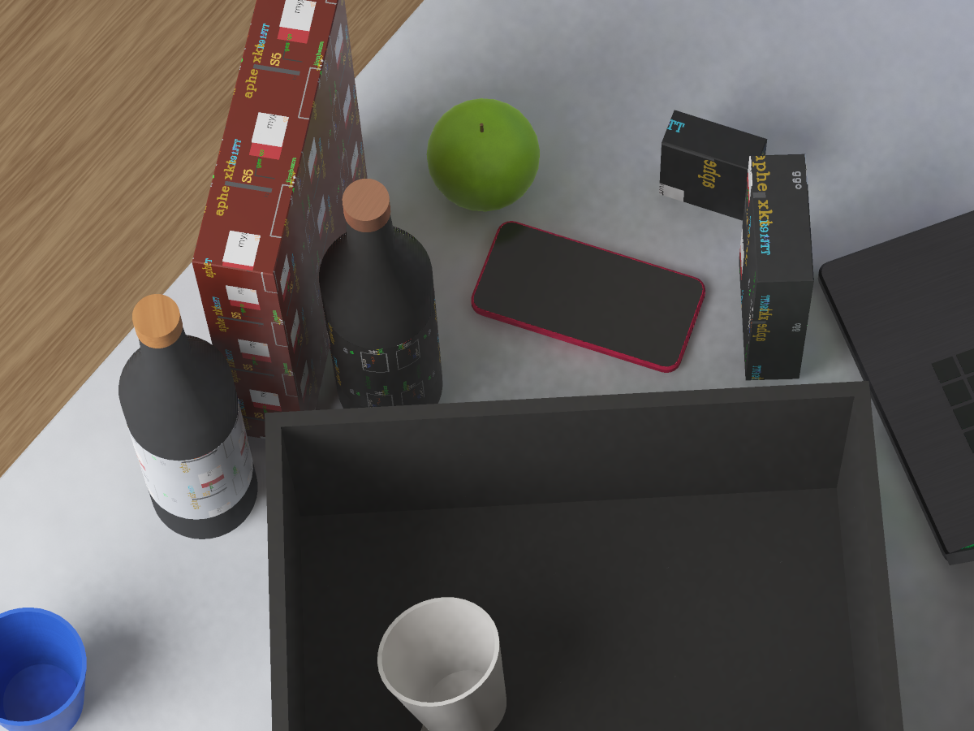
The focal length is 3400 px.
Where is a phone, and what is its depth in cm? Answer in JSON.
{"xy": [588, 296], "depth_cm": 245.3}
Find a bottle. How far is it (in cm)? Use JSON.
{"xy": [380, 307], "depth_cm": 224.1}
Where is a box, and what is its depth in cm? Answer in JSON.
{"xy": [280, 204], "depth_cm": 217.4}
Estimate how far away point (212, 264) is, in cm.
215.8
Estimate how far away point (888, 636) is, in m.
2.176
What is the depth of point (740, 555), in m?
2.378
